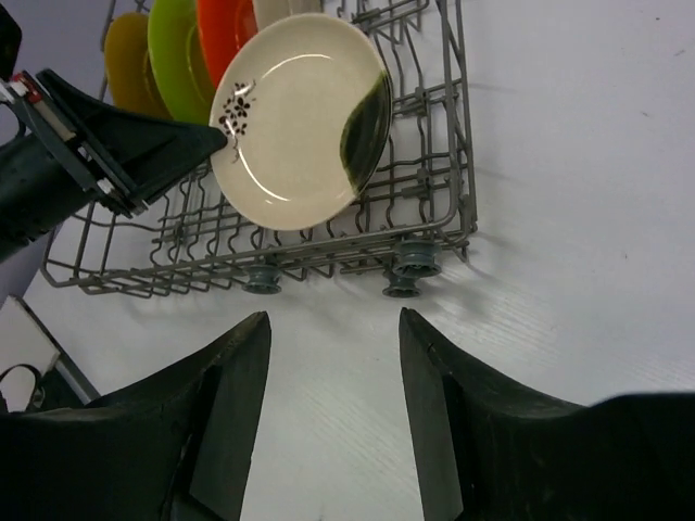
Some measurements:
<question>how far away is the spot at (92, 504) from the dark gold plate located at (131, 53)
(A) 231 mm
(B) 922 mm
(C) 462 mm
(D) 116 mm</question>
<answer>C</answer>
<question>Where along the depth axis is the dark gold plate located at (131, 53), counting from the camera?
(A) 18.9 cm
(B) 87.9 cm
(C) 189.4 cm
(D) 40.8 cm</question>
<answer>D</answer>
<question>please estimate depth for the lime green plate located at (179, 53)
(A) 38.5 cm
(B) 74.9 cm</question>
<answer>A</answer>
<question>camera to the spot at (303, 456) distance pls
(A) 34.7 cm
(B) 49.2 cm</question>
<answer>A</answer>
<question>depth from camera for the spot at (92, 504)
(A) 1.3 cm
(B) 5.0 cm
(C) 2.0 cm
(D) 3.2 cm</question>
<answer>B</answer>
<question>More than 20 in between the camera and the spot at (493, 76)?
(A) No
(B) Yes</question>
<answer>A</answer>
